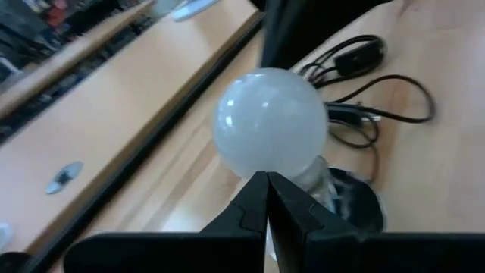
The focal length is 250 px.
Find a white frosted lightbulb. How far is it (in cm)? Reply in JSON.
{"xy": [270, 128], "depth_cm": 10.9}
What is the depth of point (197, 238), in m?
0.034
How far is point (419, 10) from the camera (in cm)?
36.5
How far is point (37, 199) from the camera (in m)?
0.446
